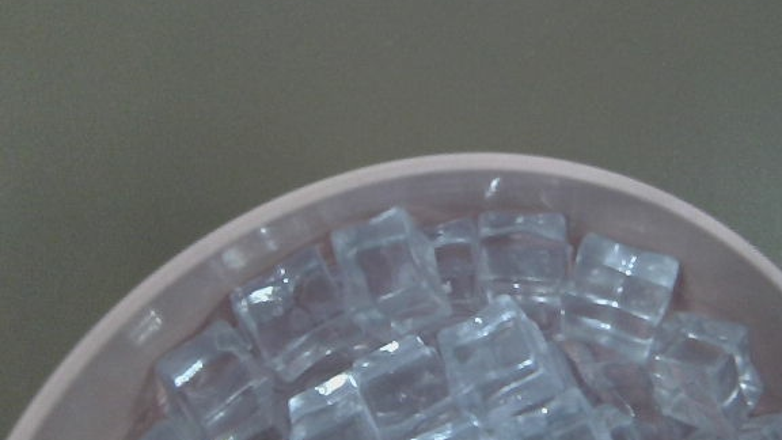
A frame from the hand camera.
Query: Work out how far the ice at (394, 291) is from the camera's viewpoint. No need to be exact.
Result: About 15 cm
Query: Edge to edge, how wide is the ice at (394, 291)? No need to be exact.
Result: About 2 cm
